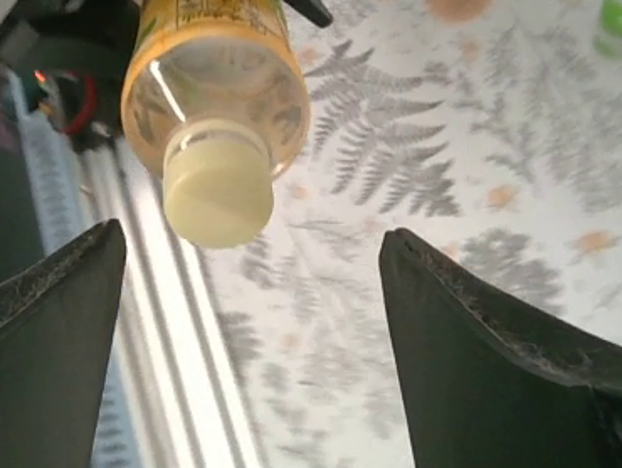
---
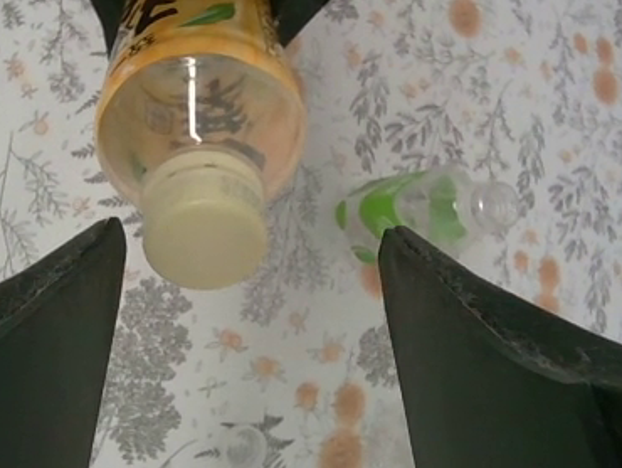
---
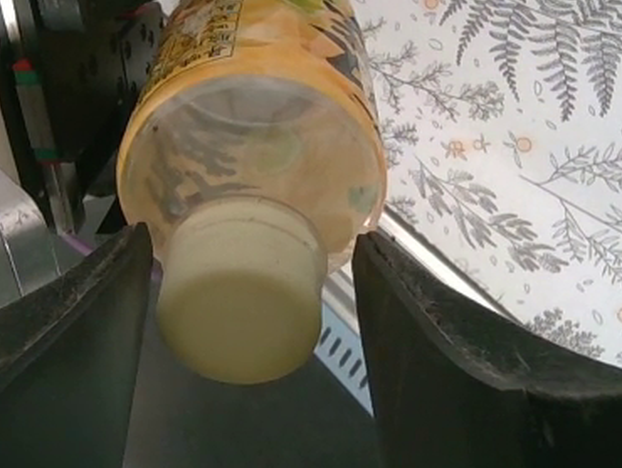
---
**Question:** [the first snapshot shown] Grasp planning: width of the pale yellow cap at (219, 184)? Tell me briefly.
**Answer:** It measures about 0.032 m.

